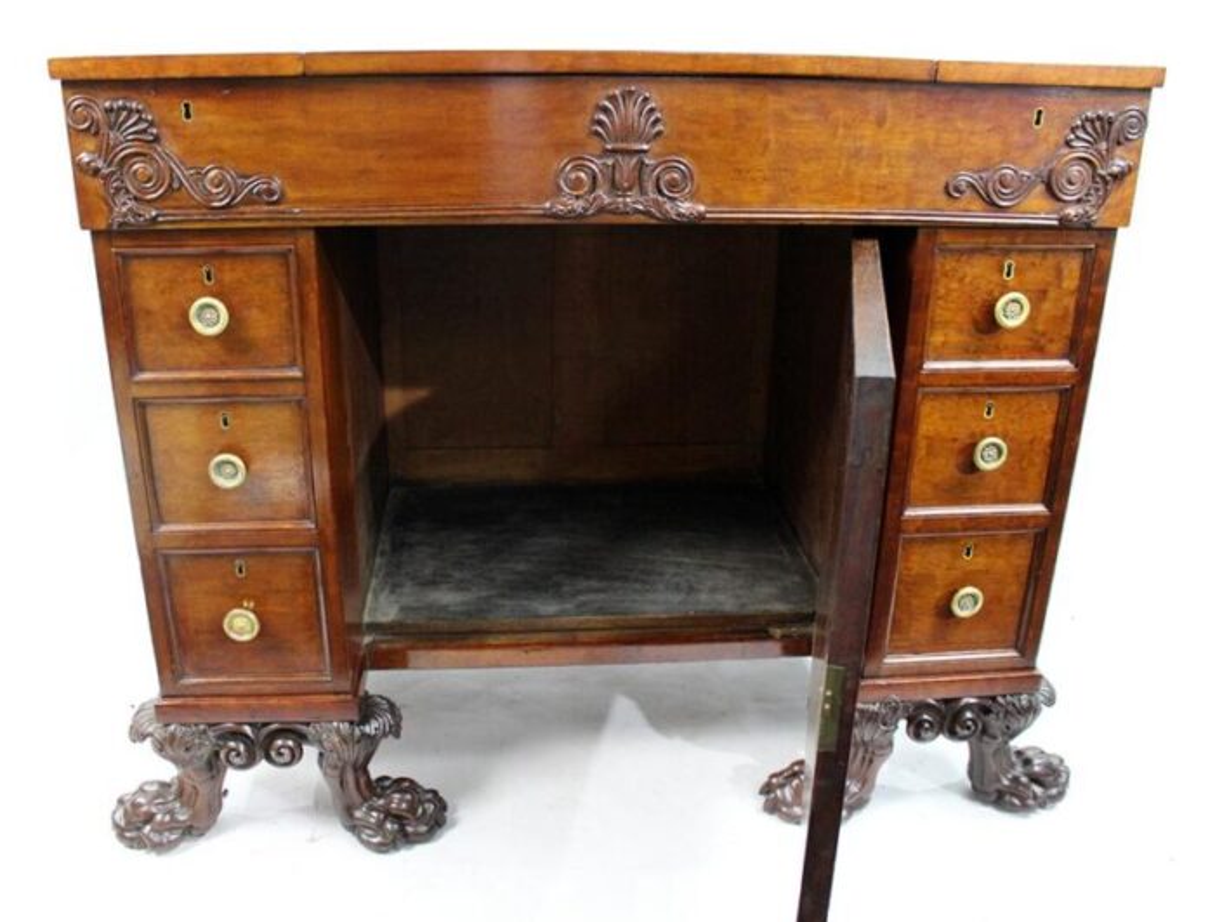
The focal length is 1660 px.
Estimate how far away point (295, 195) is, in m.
1.829
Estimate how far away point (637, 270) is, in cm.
245.4
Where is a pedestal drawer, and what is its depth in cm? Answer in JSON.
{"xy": [210, 311], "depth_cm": 186.3}
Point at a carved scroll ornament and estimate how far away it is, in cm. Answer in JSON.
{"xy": [151, 165], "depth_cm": 180.5}
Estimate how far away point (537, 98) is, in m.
1.804
